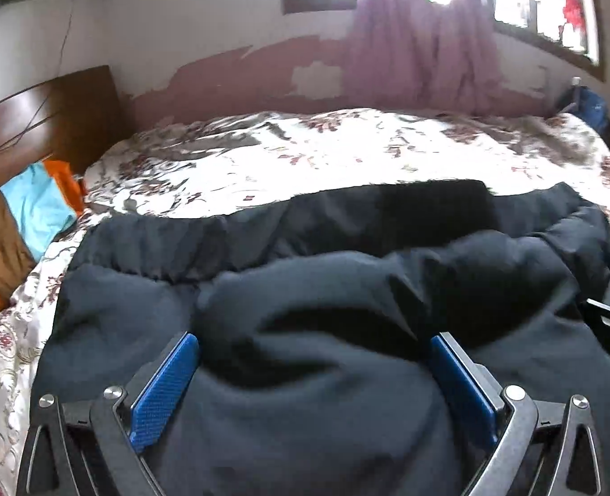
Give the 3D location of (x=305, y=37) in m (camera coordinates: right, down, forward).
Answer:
(-0.006, -0.847, 0.861)

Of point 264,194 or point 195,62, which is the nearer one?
point 264,194

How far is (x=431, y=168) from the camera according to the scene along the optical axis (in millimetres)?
470

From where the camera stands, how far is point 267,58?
0.929 metres

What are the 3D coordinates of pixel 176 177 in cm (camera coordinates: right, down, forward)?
(-31.9, -17.3, 60.8)

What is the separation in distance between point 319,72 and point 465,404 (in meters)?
1.164

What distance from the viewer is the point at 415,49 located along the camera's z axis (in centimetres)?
82.5

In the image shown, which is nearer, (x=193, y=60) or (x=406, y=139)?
(x=406, y=139)

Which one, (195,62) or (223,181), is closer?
(223,181)

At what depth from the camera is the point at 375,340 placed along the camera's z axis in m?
0.119

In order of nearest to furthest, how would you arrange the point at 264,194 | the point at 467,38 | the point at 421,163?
1. the point at 264,194
2. the point at 421,163
3. the point at 467,38

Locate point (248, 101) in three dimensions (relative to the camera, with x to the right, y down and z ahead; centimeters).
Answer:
(-24.7, -62.9, 104.4)

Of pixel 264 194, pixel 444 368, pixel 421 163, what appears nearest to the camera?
pixel 444 368

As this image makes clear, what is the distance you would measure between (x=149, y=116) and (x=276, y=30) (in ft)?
2.401

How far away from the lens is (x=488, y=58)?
30.09 inches

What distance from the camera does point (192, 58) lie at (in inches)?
36.48

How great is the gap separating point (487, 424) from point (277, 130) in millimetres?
818

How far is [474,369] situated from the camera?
0.075 m

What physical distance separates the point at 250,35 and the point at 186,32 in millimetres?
309

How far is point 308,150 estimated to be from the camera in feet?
1.661

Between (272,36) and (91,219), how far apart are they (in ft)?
3.116

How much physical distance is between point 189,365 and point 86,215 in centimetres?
68.5

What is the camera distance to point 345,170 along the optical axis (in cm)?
44.9
